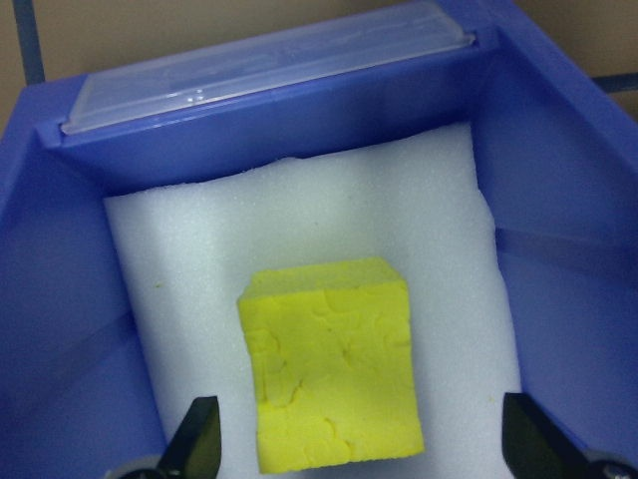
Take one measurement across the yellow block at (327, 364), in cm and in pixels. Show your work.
Actual span ≈ 5.5 cm
Opposite edges: (253, 374), (410, 354)
Apparent span = √((410 − 253)² + (374 − 354)²) = 158 px
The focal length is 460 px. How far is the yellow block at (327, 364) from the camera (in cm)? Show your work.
Distance from the camera = focal length × actual span ÷ apparent span = 460 × 5.5 ÷ 158 = 16.0 cm
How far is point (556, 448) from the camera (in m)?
0.110
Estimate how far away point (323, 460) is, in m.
0.163
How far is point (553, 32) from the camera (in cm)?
23.5
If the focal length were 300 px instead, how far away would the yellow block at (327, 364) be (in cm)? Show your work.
Distance from the camera = focal length × actual span ÷ apparent span = 300 × 5.5 ÷ 158 = 10.4 cm
